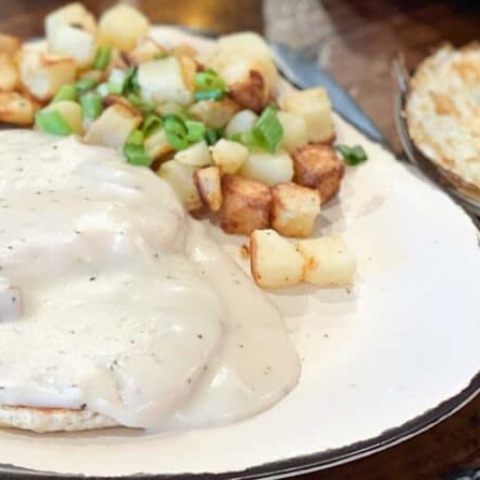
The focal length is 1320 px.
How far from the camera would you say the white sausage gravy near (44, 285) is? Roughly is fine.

15 in

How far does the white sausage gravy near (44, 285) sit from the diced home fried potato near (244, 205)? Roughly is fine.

3 in

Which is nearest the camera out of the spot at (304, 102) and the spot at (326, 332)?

the spot at (326, 332)

